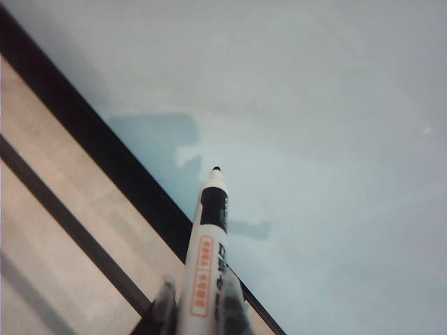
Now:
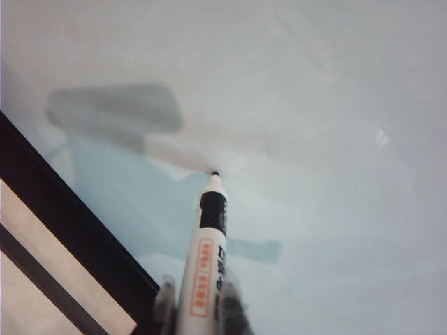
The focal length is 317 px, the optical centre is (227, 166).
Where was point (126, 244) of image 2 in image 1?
[183, 206]
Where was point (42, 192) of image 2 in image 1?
[114, 160]
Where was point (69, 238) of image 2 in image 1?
[136, 198]
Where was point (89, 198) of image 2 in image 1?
[153, 164]
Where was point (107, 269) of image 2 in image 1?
[167, 227]
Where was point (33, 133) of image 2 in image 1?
[108, 109]
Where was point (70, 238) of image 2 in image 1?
[137, 198]
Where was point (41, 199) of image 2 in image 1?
[113, 165]
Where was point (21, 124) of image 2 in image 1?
[97, 102]
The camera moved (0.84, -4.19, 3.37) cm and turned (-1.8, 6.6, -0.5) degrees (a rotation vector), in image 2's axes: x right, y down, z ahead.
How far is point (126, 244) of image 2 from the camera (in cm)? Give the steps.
In image 1: (183, 206)
Lens distortion: small
With the camera's turn undone = (183, 206) rotated by (1.8, -6.6, 0.5) degrees = (145, 196)
Shift in y = 196 - 244 = -48 px
Pixels from centre = 196 - 166 = 30 px
Depth = (focal length * move down - pixels from centre * move ahead) / shift = (317 * (-4.19) - 30 * 3.37) / (-48) = (-1328.23 - 101.1) / (-48) = -1429.33 / (-48) = 29.8 cm
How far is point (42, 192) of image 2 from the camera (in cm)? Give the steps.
In image 1: (114, 160)
Lens distortion: small
With the camera's turn undone = (114, 160) rotated by (1.8, -6.6, 0.5) degrees = (71, 148)
Shift in y = 148 - 192 = -44 px
Pixels from centre = 148 - 166 = -18 px
Depth = (focal length * move down - pixels from centre * move ahead) / shift = (317 * (-4.19) - (-18) * 3.37) / (-44) = (-1328.23 - (-60.66)) / (-44) = -1267.57 / (-44) = 28.8 cm
